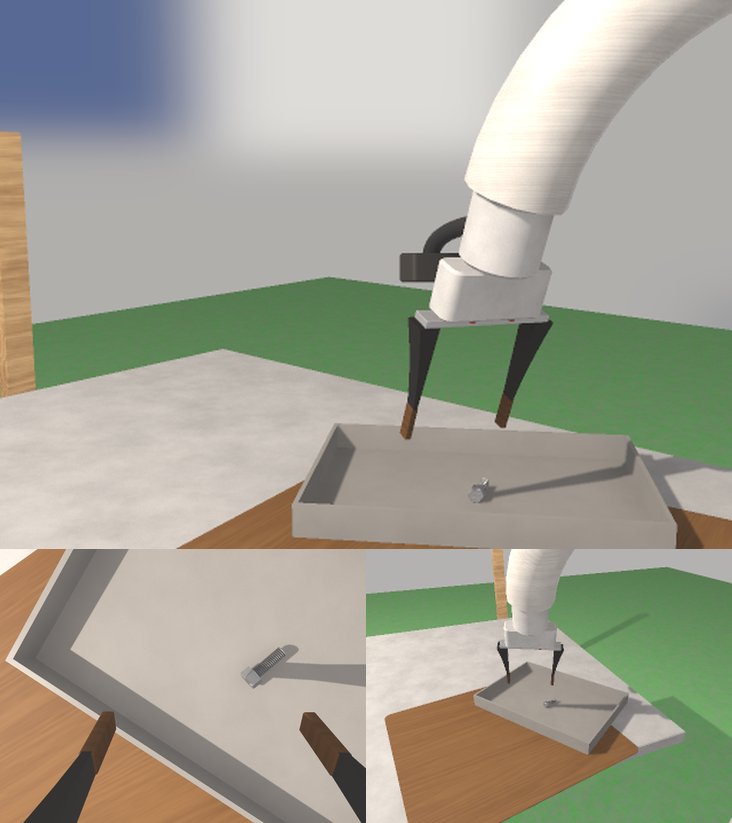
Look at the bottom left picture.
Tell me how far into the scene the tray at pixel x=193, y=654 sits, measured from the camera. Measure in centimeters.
18.0 cm

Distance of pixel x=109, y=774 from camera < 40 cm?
Yes

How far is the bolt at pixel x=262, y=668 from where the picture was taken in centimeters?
17.0 cm

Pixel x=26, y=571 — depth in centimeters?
18.2 cm

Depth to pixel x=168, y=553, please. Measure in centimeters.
17.3 cm

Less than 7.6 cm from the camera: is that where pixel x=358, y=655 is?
No

